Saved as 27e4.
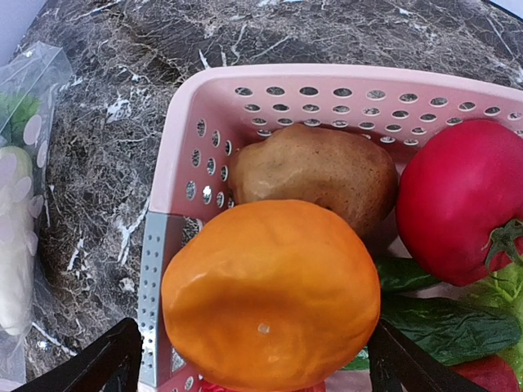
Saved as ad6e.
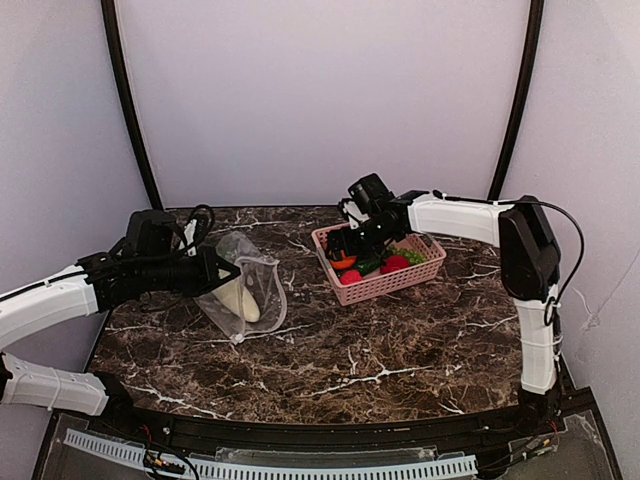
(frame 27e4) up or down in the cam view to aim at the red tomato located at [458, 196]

Should be up.

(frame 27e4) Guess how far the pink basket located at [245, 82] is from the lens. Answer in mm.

Estimated at 114 mm.

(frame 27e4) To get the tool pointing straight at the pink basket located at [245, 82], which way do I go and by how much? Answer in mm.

The move is 4 mm to the left and 83 mm up.

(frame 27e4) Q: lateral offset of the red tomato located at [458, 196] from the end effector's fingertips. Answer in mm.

For the red tomato located at [458, 196]: 78 mm to the right.

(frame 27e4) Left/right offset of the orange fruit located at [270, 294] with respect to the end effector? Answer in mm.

4 mm to the right to line up with the orange fruit located at [270, 294].

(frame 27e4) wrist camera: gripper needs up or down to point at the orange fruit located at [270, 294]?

Go up.

